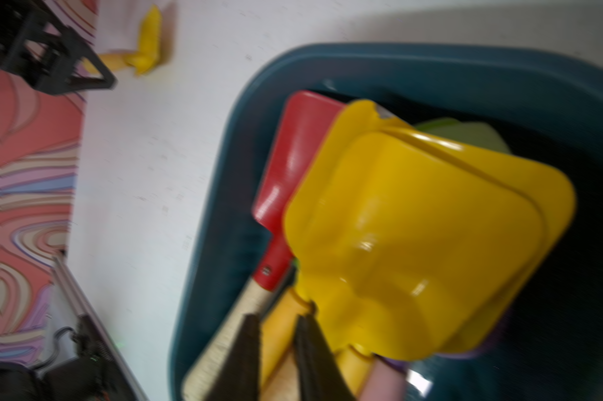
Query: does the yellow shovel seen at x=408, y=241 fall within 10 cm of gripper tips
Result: Yes.
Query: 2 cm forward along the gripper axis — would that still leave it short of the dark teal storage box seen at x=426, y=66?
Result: Yes.
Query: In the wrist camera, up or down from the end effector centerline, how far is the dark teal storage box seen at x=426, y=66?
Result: Just 9.1 cm up.
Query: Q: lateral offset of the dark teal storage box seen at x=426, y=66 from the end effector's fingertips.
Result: Probably 5.4 cm right.
